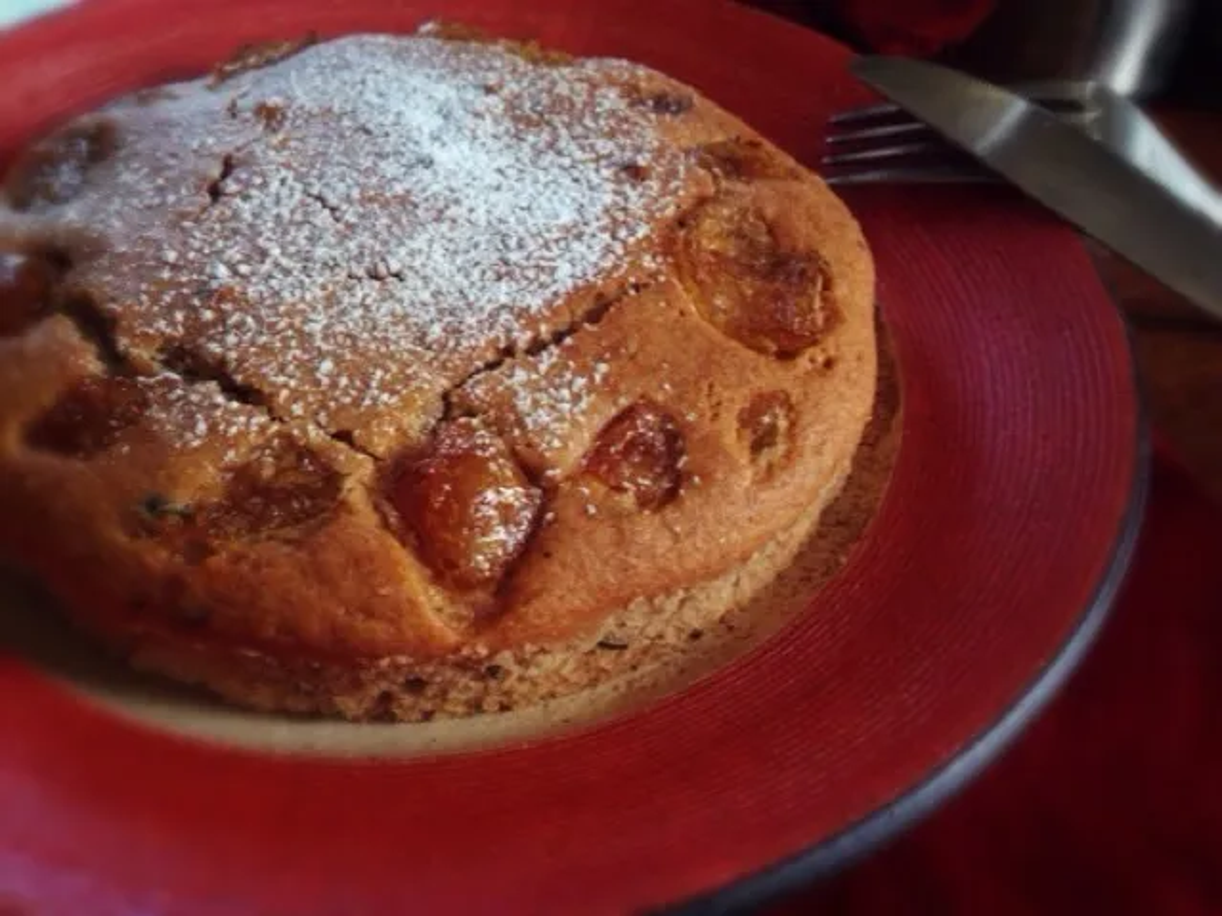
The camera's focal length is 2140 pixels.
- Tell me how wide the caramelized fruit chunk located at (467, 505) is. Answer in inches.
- 1.2in
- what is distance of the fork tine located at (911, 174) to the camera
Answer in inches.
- 19.0in
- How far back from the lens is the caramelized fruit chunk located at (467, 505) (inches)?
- 14.9in
